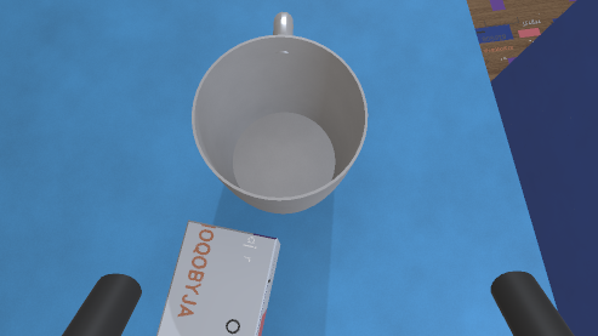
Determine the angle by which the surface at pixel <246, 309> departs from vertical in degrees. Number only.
90
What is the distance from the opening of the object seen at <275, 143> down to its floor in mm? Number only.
84
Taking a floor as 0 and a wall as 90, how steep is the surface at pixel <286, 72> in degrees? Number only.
88
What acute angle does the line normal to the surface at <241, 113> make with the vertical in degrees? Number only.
84
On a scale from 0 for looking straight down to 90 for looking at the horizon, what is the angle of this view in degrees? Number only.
13
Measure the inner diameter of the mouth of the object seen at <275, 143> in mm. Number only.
73
